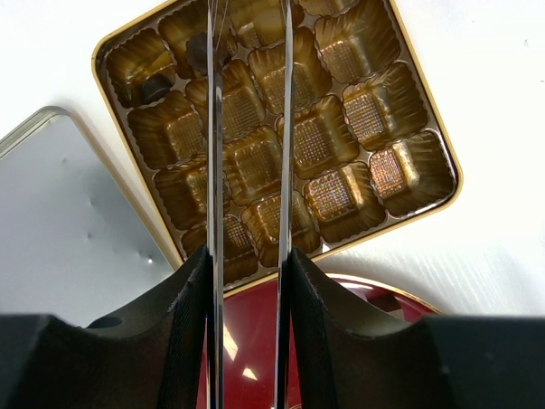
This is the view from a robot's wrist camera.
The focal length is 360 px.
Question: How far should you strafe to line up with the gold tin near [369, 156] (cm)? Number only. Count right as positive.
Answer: 7.7

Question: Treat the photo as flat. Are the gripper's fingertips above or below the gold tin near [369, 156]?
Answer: below

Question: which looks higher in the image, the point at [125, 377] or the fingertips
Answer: the fingertips

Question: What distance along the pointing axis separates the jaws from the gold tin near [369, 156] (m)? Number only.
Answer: 0.093

